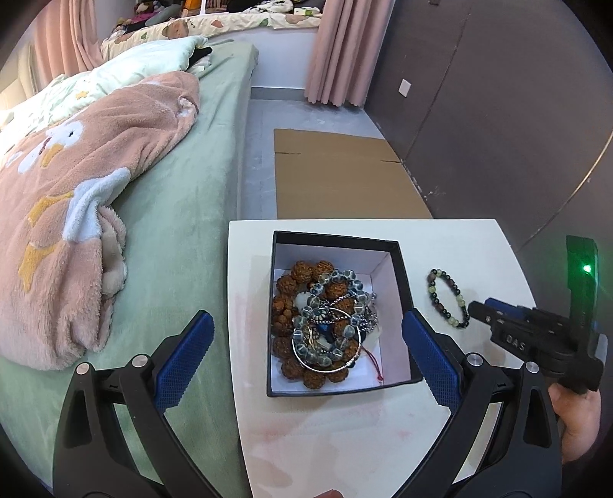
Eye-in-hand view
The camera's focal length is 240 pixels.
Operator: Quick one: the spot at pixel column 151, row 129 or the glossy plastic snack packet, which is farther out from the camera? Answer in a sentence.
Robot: This photo doesn't show any glossy plastic snack packet.
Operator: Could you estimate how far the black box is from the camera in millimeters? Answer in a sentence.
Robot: I'd estimate 190 millimetres.
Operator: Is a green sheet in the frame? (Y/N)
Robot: Y
